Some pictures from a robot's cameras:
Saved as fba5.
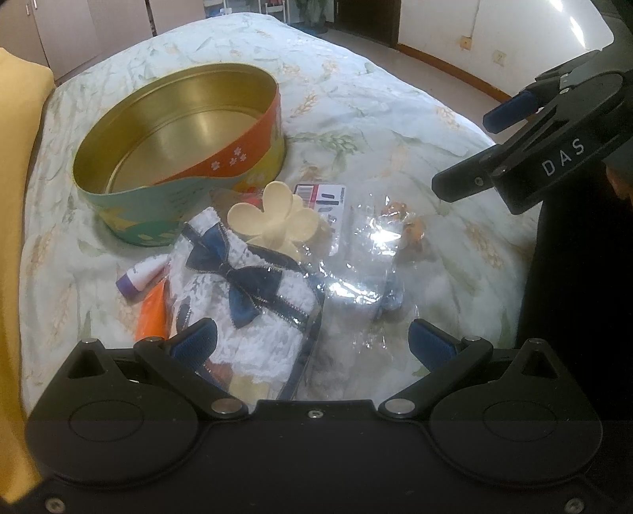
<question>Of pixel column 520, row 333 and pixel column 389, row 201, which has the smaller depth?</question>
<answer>pixel column 520, row 333</answer>
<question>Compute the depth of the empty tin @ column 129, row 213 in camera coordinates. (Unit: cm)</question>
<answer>24.1 cm</answer>
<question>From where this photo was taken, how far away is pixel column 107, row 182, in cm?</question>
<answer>33.6 cm</answer>
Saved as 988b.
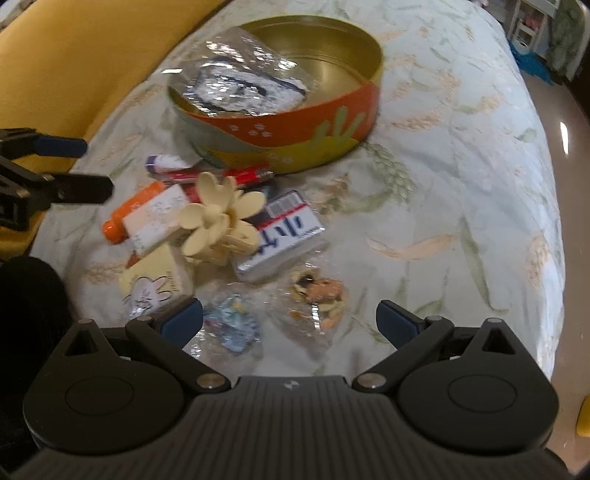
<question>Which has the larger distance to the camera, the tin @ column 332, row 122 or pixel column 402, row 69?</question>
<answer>pixel column 402, row 69</answer>
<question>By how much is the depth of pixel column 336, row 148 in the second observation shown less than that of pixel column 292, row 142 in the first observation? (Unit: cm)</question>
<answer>7.8 cm</answer>
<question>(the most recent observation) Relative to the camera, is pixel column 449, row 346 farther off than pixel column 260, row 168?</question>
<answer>no</answer>
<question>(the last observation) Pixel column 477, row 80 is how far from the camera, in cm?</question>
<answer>32.8 cm</answer>
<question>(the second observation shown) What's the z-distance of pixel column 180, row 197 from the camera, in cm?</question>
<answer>26.3 cm</answer>
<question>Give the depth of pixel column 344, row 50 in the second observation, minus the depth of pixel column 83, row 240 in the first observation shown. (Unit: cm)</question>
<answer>5.9 cm</answer>
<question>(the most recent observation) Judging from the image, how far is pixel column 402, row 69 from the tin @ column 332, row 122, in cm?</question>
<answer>22.7 cm</answer>
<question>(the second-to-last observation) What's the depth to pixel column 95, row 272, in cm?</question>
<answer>26.0 cm</answer>
